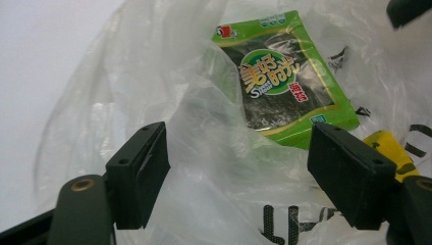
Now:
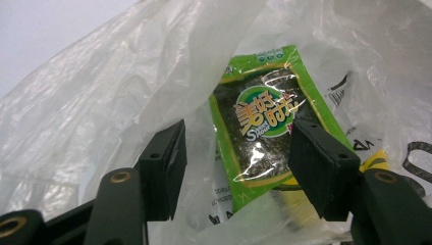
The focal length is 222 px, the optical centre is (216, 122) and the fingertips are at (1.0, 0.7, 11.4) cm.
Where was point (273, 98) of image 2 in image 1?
[276, 60]
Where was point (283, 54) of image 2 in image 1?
[285, 19]
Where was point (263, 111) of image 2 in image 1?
[266, 72]
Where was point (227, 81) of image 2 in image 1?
[231, 44]
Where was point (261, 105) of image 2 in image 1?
[264, 67]
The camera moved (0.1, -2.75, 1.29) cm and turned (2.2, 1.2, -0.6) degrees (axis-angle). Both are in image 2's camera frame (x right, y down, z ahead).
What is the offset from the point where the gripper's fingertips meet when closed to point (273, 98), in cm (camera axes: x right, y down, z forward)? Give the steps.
Match in image 1: (276, 60)
Lens distortion: small
Without the rotation = (276, 60) rotated by (-2.2, -1.2, 0.6) degrees = (271, 70)
Disparity in y = 70 - 98 = -28 px
Pixels from centre = 70 - 122 = -52 px
Depth = (focal length · move down - pixels from centre · move ahead) / disparity = (222 · (-2.75) - (-52) · 1.29) / (-28) = (-610.5 - (-67.08)) / (-28) = -543.42 / (-28) = 19.4 cm
Right of the camera = (x - centre x) · depth / focal length = (273 - 216) · 19.4 / 222 = 5.0 cm
Down from the camera = (y - centre y) · depth / focal length = (98 - 122) · 19.4 / 222 = -2.1 cm
From the fingertips = (right, down, depth) - fingertips = (5.0, -2.1, 19.4) - (1.0, 0.7, 11.4) = (4.0, -2.8, 8.0) cm
Is that point where the fingertips would close? no
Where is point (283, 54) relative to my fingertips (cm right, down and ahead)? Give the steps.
Match in image 1: (285, 19)
Lens distortion: small
Without the rotation = (285, 19) rotated by (-2.2, -1.2, 0.6) degrees = (280, 30)
Disparity in y = 30 - 54 = -24 px
Pixels from centre = 30 - 122 = -92 px
Depth = (focal length · move down - pixels from centre · move ahead) / disparity = (222 · (-2.75) - (-92) · 1.29) / (-24) = (-610.5 - (-118.68)) / (-24) = -491.82 / (-24) = 20.5 cm
Right of the camera = (x - centre x) · depth / focal length = (283 - 216) · 20.5 / 222 = 6.2 cm
Down from the camera = (y - centre y) · depth / focal length = (54 - 122) · 20.5 / 222 = -6.3 cm
From the fingertips = (right, down, depth) - fingertips = (6.2, -6.3, 20.5) - (1.0, 0.7, 11.4) = (5.2, -7.0, 9.1) cm
Is that point where the fingertips would close? no
